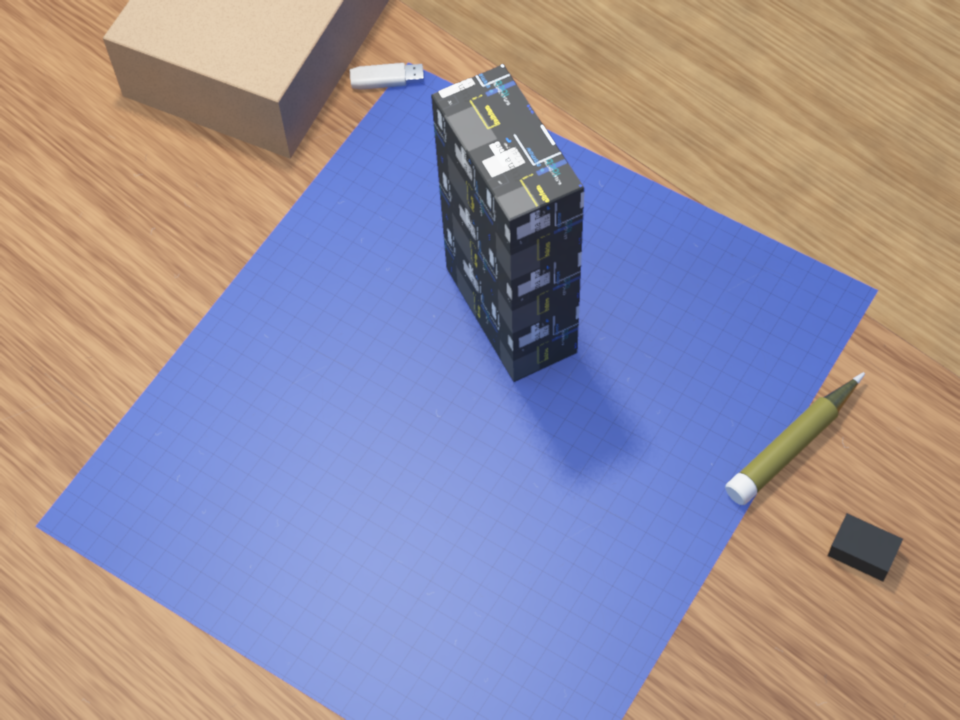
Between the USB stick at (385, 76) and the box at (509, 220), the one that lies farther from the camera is the USB stick.
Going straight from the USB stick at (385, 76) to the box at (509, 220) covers 29.2 cm.
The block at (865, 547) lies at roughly 95.0 cm from the camera.
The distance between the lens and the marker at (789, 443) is 98.1 cm.
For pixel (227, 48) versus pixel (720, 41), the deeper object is pixel (720, 41).
